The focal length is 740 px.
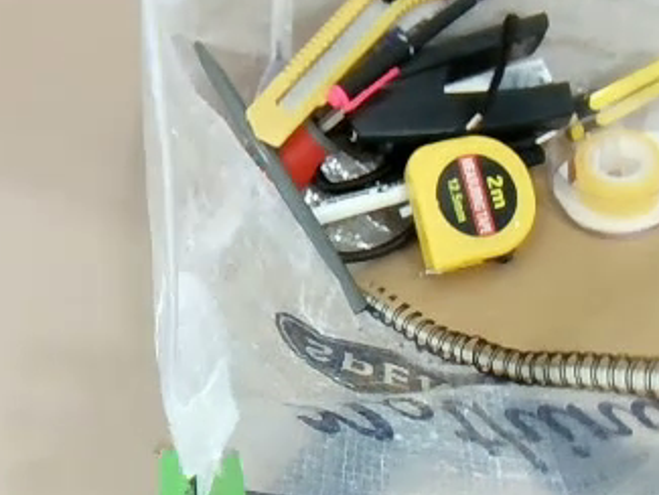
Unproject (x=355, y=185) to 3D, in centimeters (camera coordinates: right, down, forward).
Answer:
(1.3, -3.0, 35.4)

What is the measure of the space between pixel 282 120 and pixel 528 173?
118 mm

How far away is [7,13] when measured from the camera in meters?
0.36

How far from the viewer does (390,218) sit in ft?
1.17

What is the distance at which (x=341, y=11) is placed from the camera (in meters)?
0.33

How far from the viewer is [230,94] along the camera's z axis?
0.34 meters

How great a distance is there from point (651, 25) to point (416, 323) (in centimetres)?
19.7

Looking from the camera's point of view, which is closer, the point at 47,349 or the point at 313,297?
the point at 313,297

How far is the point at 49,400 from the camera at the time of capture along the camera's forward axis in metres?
0.37

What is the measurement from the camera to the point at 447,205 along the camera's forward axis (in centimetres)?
33.5

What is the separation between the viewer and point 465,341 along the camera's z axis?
294 mm

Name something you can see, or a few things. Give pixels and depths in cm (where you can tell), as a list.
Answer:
- bag (248, 216)
- yellow utility knife (349, 19): 33.1 cm
- yellow tape measure (471, 201): 33.6 cm

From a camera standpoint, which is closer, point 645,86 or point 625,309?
point 625,309

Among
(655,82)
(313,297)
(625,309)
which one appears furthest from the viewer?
(655,82)

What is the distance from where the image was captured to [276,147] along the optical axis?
333 mm

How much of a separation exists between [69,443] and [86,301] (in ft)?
0.26

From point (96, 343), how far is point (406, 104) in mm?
199

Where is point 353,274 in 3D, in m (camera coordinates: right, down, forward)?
(0.012, 0.013, 0.359)
